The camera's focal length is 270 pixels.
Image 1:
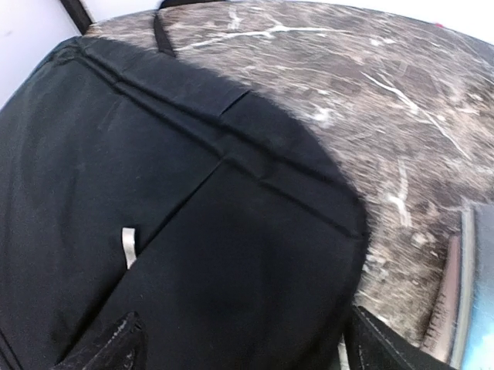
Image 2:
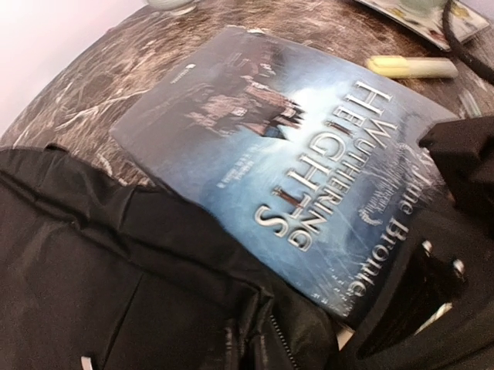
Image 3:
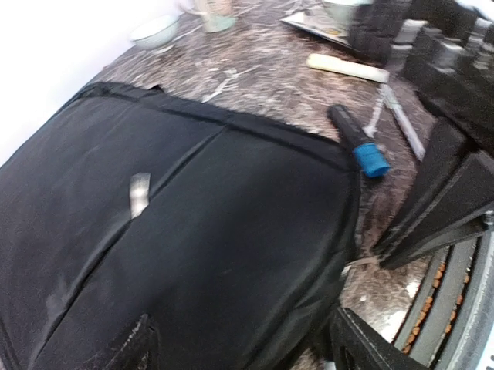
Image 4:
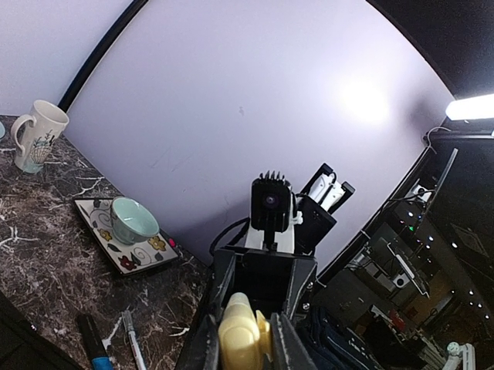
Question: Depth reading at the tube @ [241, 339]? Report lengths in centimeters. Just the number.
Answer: 7.3

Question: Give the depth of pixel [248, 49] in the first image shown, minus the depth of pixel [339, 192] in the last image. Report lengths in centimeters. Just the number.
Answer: -20.5

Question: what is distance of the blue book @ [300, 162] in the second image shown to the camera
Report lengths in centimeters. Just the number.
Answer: 13.8

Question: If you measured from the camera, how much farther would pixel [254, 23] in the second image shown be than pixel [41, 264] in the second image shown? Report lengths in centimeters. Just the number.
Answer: 15.5

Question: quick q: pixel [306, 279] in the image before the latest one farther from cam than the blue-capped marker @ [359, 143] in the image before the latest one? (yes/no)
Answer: no

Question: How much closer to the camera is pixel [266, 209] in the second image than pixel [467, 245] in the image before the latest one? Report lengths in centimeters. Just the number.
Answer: 4.8

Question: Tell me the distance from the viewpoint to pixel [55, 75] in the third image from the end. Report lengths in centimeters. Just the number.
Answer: 41.2

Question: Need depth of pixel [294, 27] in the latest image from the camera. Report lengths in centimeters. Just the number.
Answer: 66.4

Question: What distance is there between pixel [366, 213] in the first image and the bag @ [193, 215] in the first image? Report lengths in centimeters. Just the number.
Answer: 15.5

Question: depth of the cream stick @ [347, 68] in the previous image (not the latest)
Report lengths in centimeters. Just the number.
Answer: 32.6

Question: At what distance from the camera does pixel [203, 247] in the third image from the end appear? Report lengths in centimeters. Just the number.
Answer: 13.9

